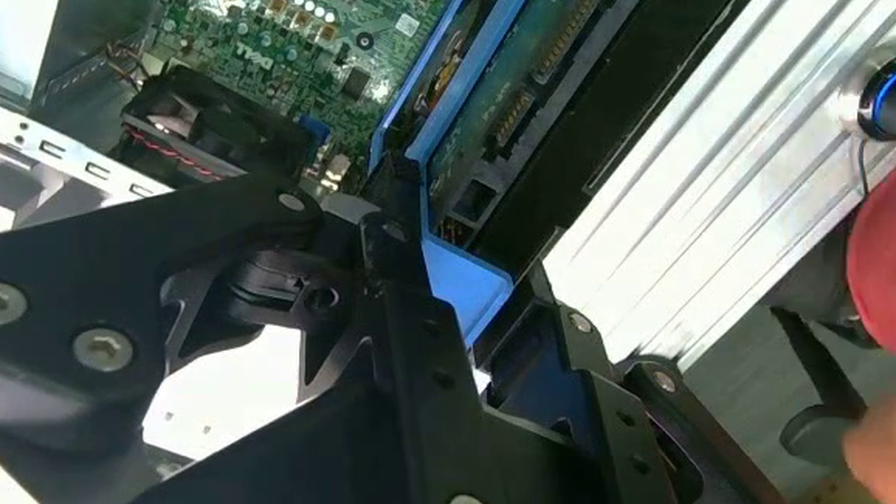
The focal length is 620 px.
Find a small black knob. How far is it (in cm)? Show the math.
Position in the image: (887, 98)
Opposite edges: (885, 64), (885, 140)
Span in the image = 140 - 64 = 76 px
Actual span ≈ 5.4 cm
Distance = focal length · actual span / span in the image = 620 · 5.4 / 76 = 44.1 cm
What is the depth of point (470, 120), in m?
0.138
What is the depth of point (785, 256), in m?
0.531
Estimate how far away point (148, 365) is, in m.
0.067
